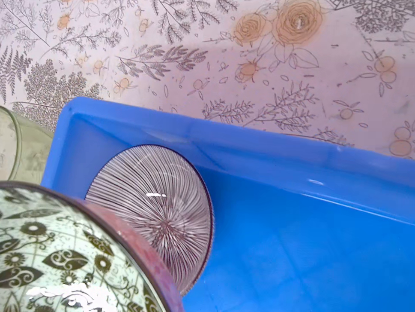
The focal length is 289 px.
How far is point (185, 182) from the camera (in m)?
0.211
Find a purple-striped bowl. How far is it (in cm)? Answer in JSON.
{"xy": [157, 215], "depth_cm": 24.1}
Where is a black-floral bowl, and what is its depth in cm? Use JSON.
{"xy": [19, 309], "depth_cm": 13.3}
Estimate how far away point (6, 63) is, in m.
0.413
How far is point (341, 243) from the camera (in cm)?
20.9
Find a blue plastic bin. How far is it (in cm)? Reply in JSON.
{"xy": [403, 296], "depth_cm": 19.0}
